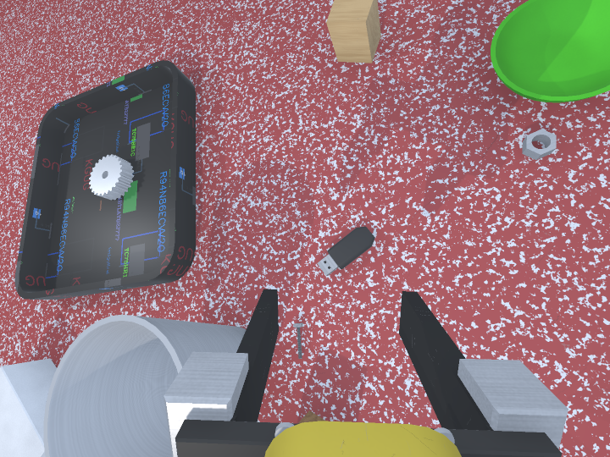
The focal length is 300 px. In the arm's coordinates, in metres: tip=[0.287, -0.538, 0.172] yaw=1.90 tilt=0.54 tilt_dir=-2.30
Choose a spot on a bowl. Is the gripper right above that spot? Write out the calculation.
Bowl: at (555, 50)
Going straight down, the gripper lands at: (361, 307)
Offset right in the picture ≈ 0.140 m
Offset up in the picture ≈ 0.179 m
Picture right, in the arm's axes = (cos(yaw), sin(yaw)) = (cos(1.90), sin(1.90)) = (-0.323, 0.946)
Picture up, in the arm's axes = (-sin(yaw), cos(yaw)) = (-0.946, -0.323)
Move = offset right × picture right + offset up × picture up = 0.140 × (-0.323, 0.946) + 0.179 × (-0.946, -0.323) = (-0.215, 0.075) m
New position = tip + move = (0.287, -0.538) + (-0.215, 0.075) = (0.072, -0.463) m
Length of the move = √((-0.215)² + 0.075²) = 0.228 m
Lined up (within 0.02 m)? 0.228 ≥ 0.02, so no
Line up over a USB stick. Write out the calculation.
USB stick: at (346, 250)
Going straight down, the gripper lands at: (361, 307)
Offset right in the picture ≈ -0.008 m
Offset up in the picture ≈ 0.041 m
Picture right, in the arm's axes = (cos(yaw), sin(yaw)) = (cos(1.90), sin(1.90)) = (-0.323, 0.946)
Picture up, in the arm's axes = (-sin(yaw), cos(yaw)) = (-0.946, -0.323)
Move = offset right × picture right + offset up × picture up = -0.008 × (-0.323, 0.946) + 0.041 × (-0.946, -0.323) = (-0.036, -0.021) m
New position = tip + move = (0.287, -0.538) + (-0.036, -0.021) = (0.251, -0.559) m
Length of the move = √((-0.036)² + (-0.021)²) = 0.042 m
Lined up to begin with (within 0.02 m)? 0.042 ≥ 0.02, so no
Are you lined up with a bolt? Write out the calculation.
Bolt: at (299, 338)
Going straight down, the gripper lands at: (361, 307)
Offset right in the picture ≈ -0.046 m
Offset up in the picture ≈ -0.024 m
Picture right, in the arm's axes = (cos(yaw), sin(yaw)) = (cos(1.90), sin(1.90)) = (-0.323, 0.946)
Picture up, in the arm's axes = (-sin(yaw), cos(yaw)) = (-0.946, -0.323)
Move = offset right × picture right + offset up × picture up = -0.046 × (-0.323, 0.946) + (-0.024) × (-0.946, -0.323) = (0.038, -0.036) m
New position = tip + move = (0.287, -0.538) + (0.038, -0.036) = (0.325, -0.574) m
Length of the move = √(0.038² + (-0.036)²) = 0.052 m
Lined up (within 0.02 m)? 0.052 ≥ 0.02, so no
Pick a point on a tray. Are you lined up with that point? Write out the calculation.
Tray: at (127, 224)
Going straight down, the gripper lands at: (361, 307)
Offset right in the picture ≈ -0.238 m
Offset up in the picture ≈ 0.075 m
Picture right, in the arm's axes = (cos(yaw), sin(yaw)) = (cos(1.90), sin(1.90)) = (-0.323, 0.946)
Picture up, in the arm's axes = (-sin(yaw), cos(yaw)) = (-0.946, -0.323)
Move = offset right × picture right + offset up × picture up = -0.238 × (-0.323, 0.946) + 0.075 × (-0.946, -0.323) = (0.006, -0.249) m
New position = tip + move = (0.287, -0.538) + (0.006, -0.249) = (0.293, -0.787) m
Length of the move = √(0.006² + (-0.249)²) = 0.249 m
Lined up (within 0.02 m)? 0.249 ≥ 0.02, so no
